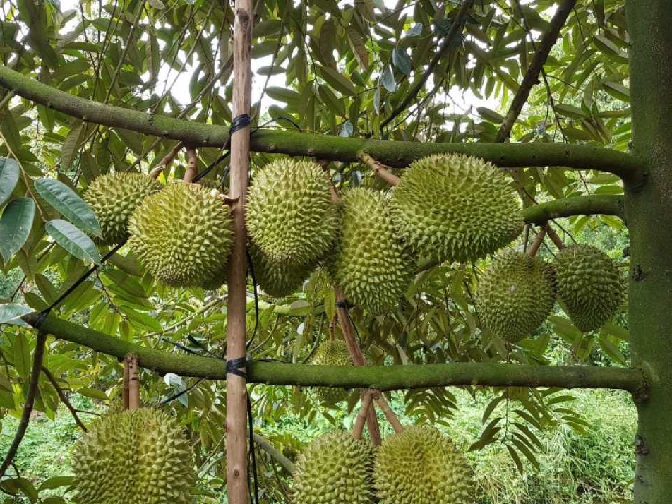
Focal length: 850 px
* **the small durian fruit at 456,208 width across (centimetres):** 19
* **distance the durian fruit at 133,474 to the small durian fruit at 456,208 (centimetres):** 74
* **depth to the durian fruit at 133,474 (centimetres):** 144
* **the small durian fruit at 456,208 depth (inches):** 61
